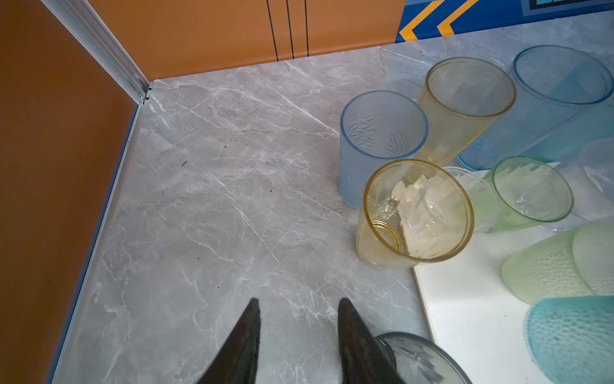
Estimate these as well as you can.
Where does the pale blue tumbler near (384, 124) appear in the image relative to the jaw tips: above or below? above
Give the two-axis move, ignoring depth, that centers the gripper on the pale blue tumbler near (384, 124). 107mm to the right, 35mm up
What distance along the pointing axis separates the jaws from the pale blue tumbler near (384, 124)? approx. 202mm
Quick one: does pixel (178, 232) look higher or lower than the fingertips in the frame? higher
